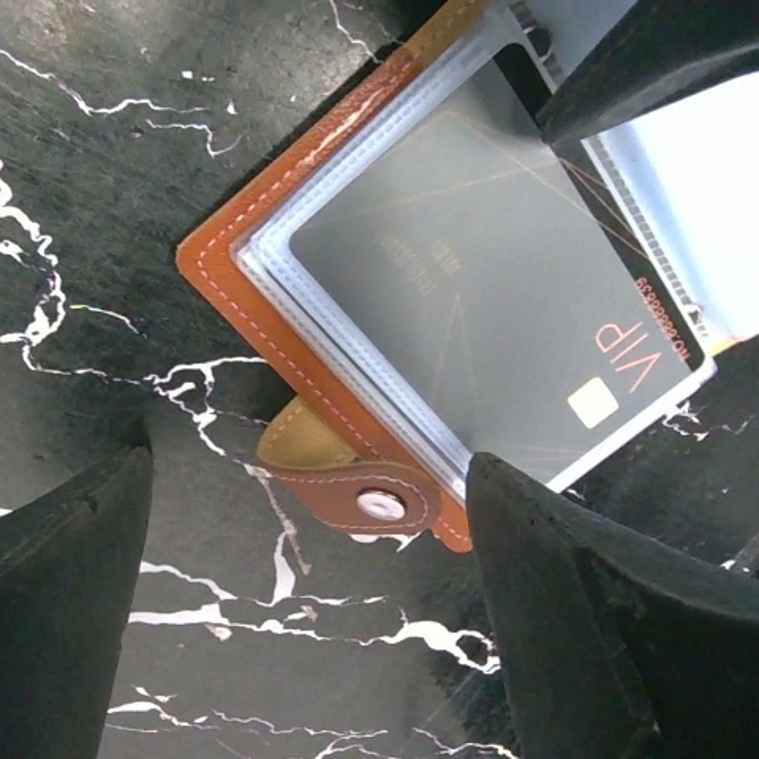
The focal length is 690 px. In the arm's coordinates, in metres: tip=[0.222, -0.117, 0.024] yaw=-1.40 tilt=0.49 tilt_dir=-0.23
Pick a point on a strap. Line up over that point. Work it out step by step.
Strap: pixel (367, 497)
Where the gripper would land: (304, 467)
Offset right in the image ≈ 0.007 m
Offset up in the image ≈ 0.007 m, after correcting for the viewing angle (in raw pixels, the point is below the landing spot)
Image right, in the arm's axes = (cos(yaw), sin(yaw)) = (cos(-1.40), sin(-1.40)) = (0.170, -0.985)
Image up, in the arm's axes = (-sin(yaw), cos(yaw)) = (0.985, 0.170)
Move = offset right × image right + offset up × image up = 0.007 × (0.170, -0.985) + 0.007 × (0.985, 0.170) = (0.008, -0.006) m
Target = tip + move = (0.222, -0.117) + (0.008, -0.006) = (0.230, -0.123) m
Length of the move = √(0.008² + (-0.006)²) = 0.010 m
Lined up before the move (within 0.02 m)? 0.010 < 0.02, so yes
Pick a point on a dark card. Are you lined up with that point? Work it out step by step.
Dark card: pixel (473, 253)
Where the gripper would land: (304, 467)
Offset right in the image ≈ 0.032 m
Offset up in the image ≈ 0.046 m
Image right, in the arm's axes = (cos(yaw), sin(yaw)) = (cos(-1.40), sin(-1.40)) = (0.170, -0.985)
Image up, in the arm's axes = (-sin(yaw), cos(yaw)) = (0.985, 0.170)
Move = offset right × image right + offset up × image up = 0.032 × (0.170, -0.985) + 0.046 × (0.985, 0.170) = (0.051, -0.024) m
Target = tip + move = (0.222, -0.117) + (0.051, -0.024) = (0.273, -0.141) m
Length of the move = √(0.051² + (-0.024)²) = 0.056 m
Lined up (within 0.02 m)? 0.056 ≥ 0.02, so no
